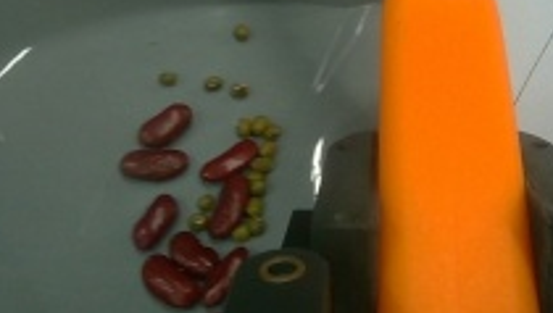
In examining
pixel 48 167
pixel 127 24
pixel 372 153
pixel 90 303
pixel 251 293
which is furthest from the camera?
pixel 127 24

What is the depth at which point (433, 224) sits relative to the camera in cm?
8.0

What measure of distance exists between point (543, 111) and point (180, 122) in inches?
4.27

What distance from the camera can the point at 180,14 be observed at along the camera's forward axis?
19.8cm

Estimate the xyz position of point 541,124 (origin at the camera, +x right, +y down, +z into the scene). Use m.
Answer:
(0.079, -0.009, 0.161)

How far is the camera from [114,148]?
17.6cm

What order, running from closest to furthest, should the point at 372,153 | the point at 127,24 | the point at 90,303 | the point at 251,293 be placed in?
the point at 251,293 → the point at 372,153 → the point at 90,303 → the point at 127,24

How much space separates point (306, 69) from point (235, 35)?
0.088 ft

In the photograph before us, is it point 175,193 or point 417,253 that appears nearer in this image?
point 417,253

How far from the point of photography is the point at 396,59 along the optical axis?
10.0 cm

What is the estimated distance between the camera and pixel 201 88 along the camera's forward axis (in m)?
0.183

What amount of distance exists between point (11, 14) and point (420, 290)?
161 millimetres

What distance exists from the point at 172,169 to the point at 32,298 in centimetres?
4.6

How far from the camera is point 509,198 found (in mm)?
81

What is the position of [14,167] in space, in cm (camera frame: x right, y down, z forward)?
(-7.2, 0.3, 17.6)

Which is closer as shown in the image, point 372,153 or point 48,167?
point 372,153

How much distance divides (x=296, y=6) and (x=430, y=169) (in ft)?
0.396

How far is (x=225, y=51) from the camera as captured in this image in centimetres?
18.9

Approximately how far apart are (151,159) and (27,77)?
5.2cm

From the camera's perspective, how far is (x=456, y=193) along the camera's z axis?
8.2 centimetres

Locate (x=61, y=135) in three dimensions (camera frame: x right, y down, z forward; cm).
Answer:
(-6.0, -0.6, 18.0)

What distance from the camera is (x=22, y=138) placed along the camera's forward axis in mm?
181

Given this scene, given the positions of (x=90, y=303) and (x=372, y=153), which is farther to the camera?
(x=90, y=303)
